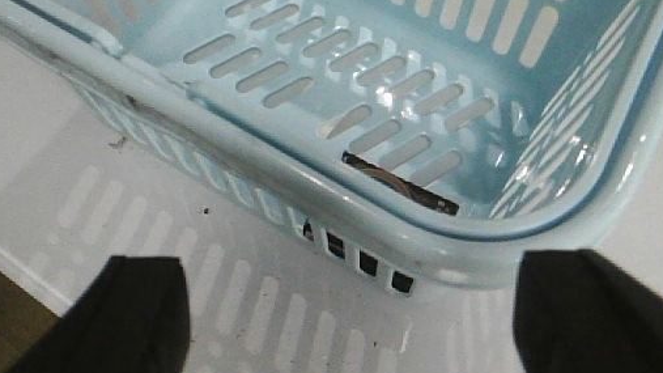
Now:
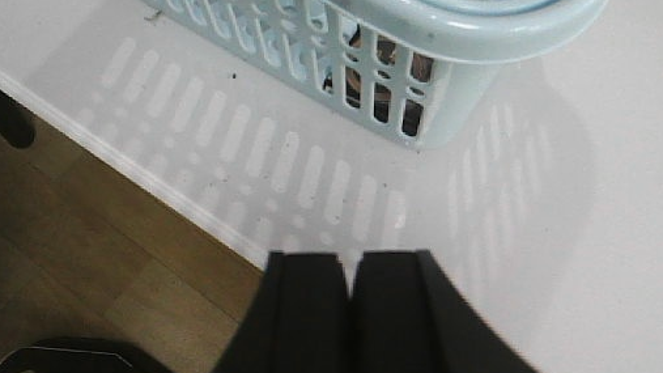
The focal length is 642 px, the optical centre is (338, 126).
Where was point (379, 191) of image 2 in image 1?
[368, 350]
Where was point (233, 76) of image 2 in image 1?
[205, 211]
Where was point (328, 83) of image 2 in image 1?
[308, 228]
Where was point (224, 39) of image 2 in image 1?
[194, 175]
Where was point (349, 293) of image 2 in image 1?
on the gripper
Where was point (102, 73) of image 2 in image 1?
[59, 210]
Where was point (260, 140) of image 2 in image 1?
[234, 288]
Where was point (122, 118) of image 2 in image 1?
[79, 264]
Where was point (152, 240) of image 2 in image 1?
hidden
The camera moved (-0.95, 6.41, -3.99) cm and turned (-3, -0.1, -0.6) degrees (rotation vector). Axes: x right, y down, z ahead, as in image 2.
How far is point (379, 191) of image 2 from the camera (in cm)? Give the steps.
Match in image 1: (368, 350)
Lens distortion: small
Corrected for the turn = (368, 350) rotated by (3, 0.1, 0.6) degrees = (366, 313)
Disparity in y = 313 - 191 = 122 px
Pixels from centre = 313 - 126 = 187 px
Depth = (focal length * move down - pixels from centre * move ahead) / disparity = (642 * 6.41 - 187 * (-3.99)) / 122 = (4115.22 - (-746.13)) / 122 = 4861.35 / 122 = 39.8 cm
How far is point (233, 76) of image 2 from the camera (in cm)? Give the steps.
Match in image 1: (205, 211)
Lens distortion: small
Corrected for the turn = (205, 211) rotated by (3, 0.1, 0.6) degrees = (206, 176)
Disparity in y = 176 - 76 = 100 px
Pixels from centre = 176 - 126 = 50 px
Depth = (focal length * move down - pixels from centre * move ahead) / disparity = (642 * 6.41 - 50 * (-3.99)) / 100 = (4115.22 - (-199.5)) / 100 = 4314.72 / 100 = 43.1 cm
